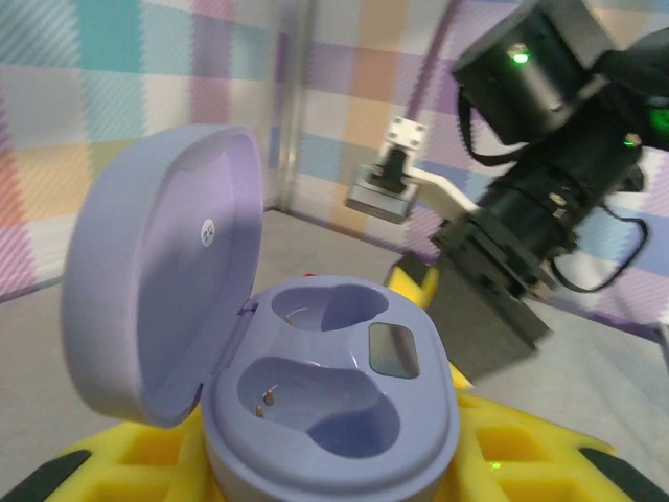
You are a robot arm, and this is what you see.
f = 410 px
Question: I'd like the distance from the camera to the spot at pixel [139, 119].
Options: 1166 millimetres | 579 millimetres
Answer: 579 millimetres

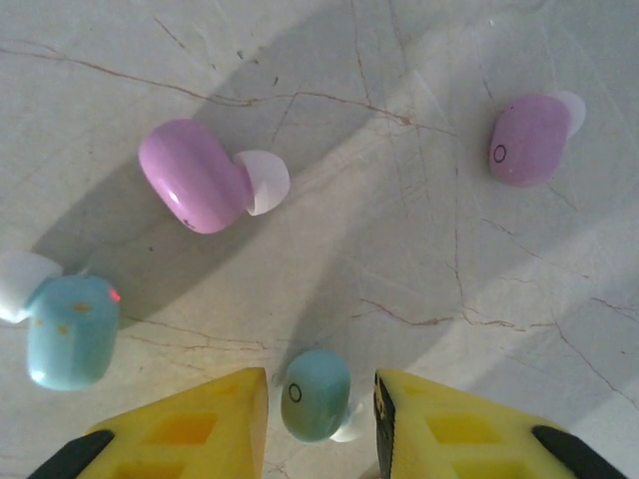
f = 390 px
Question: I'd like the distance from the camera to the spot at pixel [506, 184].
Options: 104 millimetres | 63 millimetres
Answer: 104 millimetres

